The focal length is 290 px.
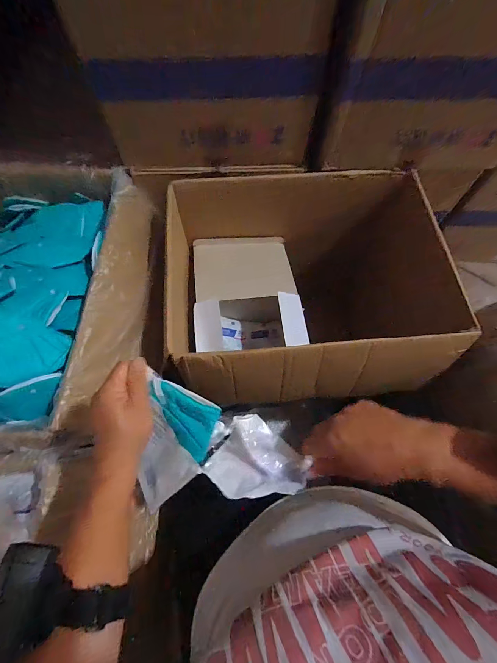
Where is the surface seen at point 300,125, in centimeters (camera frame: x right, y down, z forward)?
(11.2, -44.3, 62.6)

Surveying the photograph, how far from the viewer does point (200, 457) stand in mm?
313

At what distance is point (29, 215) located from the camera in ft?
2.255

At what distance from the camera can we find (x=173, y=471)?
0.325 metres

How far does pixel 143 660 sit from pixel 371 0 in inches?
39.35

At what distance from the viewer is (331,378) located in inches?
23.32

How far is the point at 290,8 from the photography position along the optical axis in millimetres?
504

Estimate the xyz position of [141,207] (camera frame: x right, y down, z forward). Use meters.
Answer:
(-0.249, -0.288, 0.677)

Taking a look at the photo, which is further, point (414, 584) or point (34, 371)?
point (34, 371)

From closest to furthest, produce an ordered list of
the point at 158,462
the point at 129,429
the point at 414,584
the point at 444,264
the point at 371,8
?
the point at 414,584
the point at 129,429
the point at 158,462
the point at 371,8
the point at 444,264

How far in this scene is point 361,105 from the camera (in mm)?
549

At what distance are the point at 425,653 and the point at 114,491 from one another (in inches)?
10.05

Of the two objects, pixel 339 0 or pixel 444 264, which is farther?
pixel 444 264

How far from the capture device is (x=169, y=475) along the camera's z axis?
1.075 ft

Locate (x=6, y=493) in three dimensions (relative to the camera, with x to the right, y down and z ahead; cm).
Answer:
(-36.2, 24.2, 43.4)

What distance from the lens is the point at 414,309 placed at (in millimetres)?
672

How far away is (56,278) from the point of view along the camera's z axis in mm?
555

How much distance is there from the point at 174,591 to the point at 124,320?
1.520 ft

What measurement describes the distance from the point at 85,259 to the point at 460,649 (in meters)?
0.738

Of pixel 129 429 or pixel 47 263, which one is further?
pixel 47 263

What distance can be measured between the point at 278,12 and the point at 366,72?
193 mm

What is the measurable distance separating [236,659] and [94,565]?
13.2cm

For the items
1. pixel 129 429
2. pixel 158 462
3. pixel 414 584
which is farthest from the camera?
pixel 158 462
